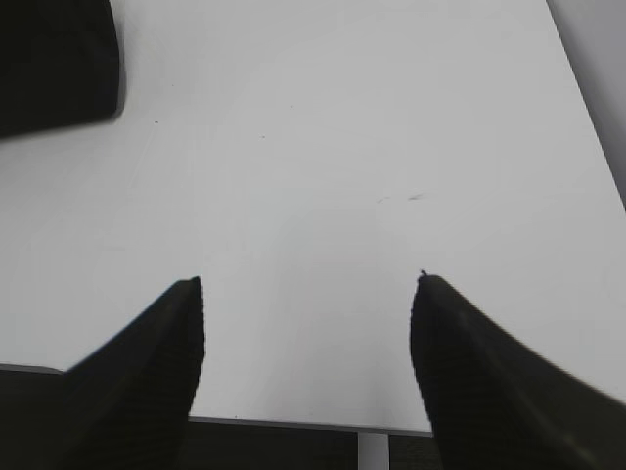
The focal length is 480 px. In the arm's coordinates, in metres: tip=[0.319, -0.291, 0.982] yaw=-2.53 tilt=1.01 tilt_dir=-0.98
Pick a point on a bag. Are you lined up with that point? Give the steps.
Bag: at (55, 59)
Spot straight below the gripper: (293, 443)
Error right in the picture ≈ -0.187 m
Error up in the picture ≈ 0.267 m
Picture right, in the arm's axes = (cos(yaw), sin(yaw)) = (cos(-2.53), sin(-2.53)) = (-0.819, -0.574)
Picture up, in the arm's axes = (-sin(yaw), cos(yaw)) = (0.574, -0.819)
Move = error right × picture right + error up × picture up = -0.187 × (-0.819, -0.574) + 0.267 × (0.574, -0.819) = (0.306, -0.111) m
New position = tip + move = (0.319, -0.291) + (0.306, -0.111) = (0.625, -0.402) m
Distance to move = √(0.306² + (-0.111)²) = 0.326 m
Lined up (within 0.02 m)? 0.326 ≥ 0.02, so no
